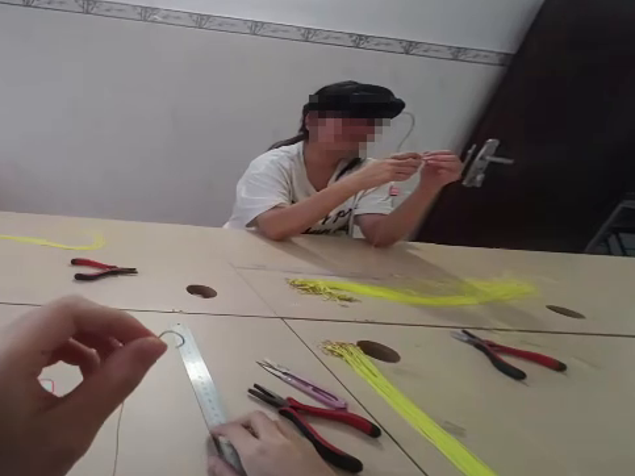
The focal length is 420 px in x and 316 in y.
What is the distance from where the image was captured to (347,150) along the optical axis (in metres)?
1.236

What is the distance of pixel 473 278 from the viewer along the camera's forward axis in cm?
121.9

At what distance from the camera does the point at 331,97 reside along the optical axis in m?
1.157

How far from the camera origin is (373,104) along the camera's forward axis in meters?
1.195

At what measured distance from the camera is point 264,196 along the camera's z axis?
1.189 meters

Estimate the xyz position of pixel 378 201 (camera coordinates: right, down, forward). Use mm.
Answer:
(153, -141, 1407)

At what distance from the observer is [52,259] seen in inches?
25.52

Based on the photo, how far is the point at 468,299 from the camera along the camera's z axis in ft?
3.433

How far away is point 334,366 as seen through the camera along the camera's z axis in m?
0.615

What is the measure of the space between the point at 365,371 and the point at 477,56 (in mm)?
2345

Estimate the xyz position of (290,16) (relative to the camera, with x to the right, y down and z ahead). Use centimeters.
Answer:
(-9.6, -130.6, 194.4)

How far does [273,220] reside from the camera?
114.5cm

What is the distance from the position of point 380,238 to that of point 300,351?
2.198 feet

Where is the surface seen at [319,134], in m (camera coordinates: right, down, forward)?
(0.004, -0.351, 1.174)

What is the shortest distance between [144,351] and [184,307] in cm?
51.1
